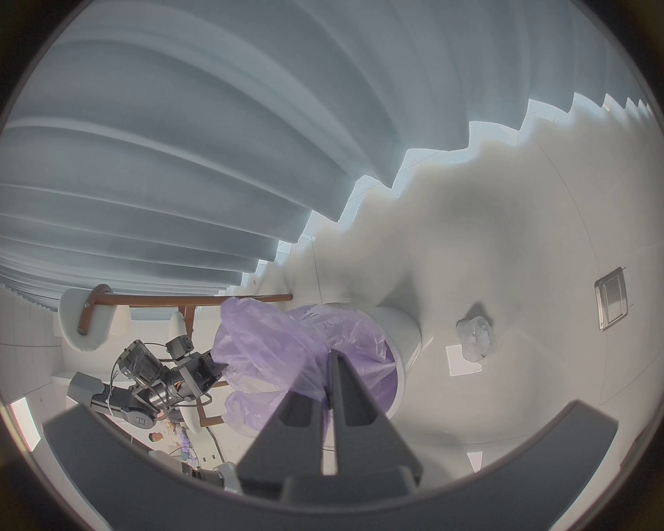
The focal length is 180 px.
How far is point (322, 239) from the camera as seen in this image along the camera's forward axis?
66.0 cm

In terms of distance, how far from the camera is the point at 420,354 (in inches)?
15.79

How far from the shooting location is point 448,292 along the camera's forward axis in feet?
1.250

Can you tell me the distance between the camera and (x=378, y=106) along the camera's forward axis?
0.286m

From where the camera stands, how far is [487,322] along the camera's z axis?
271 mm

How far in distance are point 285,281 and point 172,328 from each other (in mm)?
475

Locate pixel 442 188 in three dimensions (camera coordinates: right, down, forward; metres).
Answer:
(0.298, -0.210, 0.404)

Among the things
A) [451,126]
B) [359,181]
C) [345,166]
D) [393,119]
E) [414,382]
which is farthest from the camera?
[359,181]

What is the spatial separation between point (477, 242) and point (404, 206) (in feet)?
0.716

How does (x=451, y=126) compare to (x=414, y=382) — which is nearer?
(x=451, y=126)

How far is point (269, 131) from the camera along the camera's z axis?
0.991ft

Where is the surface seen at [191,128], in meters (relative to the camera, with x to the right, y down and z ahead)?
(-0.238, -0.237, 0.206)

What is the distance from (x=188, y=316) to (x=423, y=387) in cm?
70.5

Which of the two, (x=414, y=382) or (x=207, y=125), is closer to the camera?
(x=207, y=125)

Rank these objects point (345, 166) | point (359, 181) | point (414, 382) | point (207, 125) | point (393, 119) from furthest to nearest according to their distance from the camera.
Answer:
point (359, 181)
point (345, 166)
point (414, 382)
point (393, 119)
point (207, 125)

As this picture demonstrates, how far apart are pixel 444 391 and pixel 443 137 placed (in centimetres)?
61.9

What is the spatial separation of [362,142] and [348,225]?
303mm

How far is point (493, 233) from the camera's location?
1.053 feet

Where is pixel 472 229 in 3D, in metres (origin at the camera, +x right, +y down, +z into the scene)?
(0.340, -0.091, 0.354)

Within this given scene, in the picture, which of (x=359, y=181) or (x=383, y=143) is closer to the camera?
(x=383, y=143)

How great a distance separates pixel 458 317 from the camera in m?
0.358

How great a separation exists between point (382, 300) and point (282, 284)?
467 mm

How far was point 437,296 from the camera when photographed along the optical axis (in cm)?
39.7
